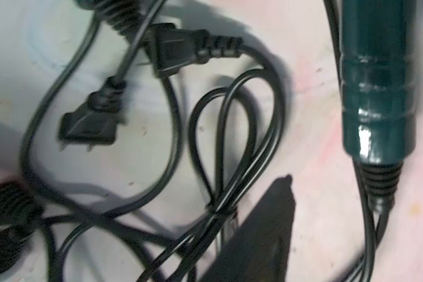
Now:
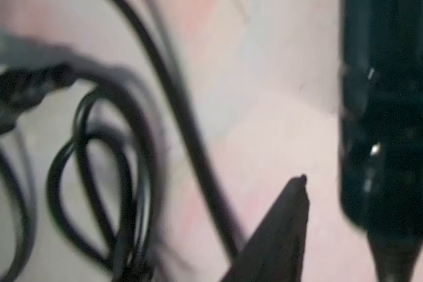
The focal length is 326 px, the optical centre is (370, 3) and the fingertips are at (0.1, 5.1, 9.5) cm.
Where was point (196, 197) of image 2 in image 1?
[339, 127]
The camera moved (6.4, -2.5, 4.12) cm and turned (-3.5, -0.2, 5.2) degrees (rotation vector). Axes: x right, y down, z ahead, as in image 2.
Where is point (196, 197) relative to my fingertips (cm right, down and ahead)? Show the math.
Same point in image 1: (339, 127)
Lens distortion: small
With the camera's turn undone = (339, 127) rotated by (3.5, 0.2, -5.2) degrees = (351, 107)
Parallax in x = 351 - 196 = 155 px
Pixels from centre = 351 - 370 = -19 px
Depth = (focal length * move right - pixels from centre * move ahead) / parallax = (326 * 6.4 - (-19) * 4.12) / 155 = (2086.4 - (-78.28)) / 155 = 2164.68 / 155 = 14.0 cm
Right of the camera: about -7.5 cm
Down from the camera: about 7.8 cm
From the fingertips = (right, down, depth) - fingertips = (-7.5, 7.8, 14.0) - (0.1, 5.1, 9.5) = (-7.6, 2.7, 4.5) cm
Between the fingers? no
